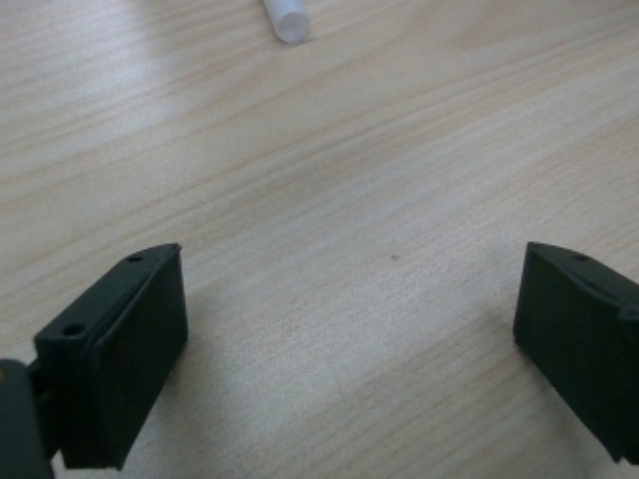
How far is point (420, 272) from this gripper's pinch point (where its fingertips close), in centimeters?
1.6

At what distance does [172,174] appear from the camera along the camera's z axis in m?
0.125

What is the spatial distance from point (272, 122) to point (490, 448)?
4.12 inches

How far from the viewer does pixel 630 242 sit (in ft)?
0.380

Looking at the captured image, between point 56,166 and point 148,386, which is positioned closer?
point 148,386

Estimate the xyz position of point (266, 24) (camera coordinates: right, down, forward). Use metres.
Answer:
(-0.019, -0.079, 0.158)

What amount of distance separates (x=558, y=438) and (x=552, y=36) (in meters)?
0.138

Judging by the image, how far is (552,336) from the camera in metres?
0.080

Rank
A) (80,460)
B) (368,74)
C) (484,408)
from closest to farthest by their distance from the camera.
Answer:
(80,460)
(484,408)
(368,74)

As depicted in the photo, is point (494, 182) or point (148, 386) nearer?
point (148, 386)

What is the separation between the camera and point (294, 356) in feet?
0.328

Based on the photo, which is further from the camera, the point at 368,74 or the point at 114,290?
the point at 368,74

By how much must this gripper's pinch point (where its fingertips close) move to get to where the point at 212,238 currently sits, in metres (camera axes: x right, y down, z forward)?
(-0.038, -0.008, 0.001)

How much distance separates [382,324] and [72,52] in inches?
5.51

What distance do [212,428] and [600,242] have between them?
0.108m

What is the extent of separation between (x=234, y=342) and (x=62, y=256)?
5.2cm

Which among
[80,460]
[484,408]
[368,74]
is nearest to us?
[80,460]

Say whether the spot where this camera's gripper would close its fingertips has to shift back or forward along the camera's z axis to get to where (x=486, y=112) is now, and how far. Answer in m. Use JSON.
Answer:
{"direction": "forward", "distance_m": 0.025}

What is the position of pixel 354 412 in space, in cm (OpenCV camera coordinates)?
(0.8, 3.8, 9.4)

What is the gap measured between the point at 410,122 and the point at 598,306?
8.4 cm

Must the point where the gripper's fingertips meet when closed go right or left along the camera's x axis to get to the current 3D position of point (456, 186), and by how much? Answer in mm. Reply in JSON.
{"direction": "right", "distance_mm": 30}

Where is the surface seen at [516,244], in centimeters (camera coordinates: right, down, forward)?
(5.2, 0.1, 11.5)

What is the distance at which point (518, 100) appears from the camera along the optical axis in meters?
0.141

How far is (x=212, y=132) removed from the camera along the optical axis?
0.132 m

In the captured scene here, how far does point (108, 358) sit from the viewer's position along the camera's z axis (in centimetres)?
6.1

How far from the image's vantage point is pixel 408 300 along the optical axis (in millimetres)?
107

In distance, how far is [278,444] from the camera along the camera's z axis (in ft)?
0.298
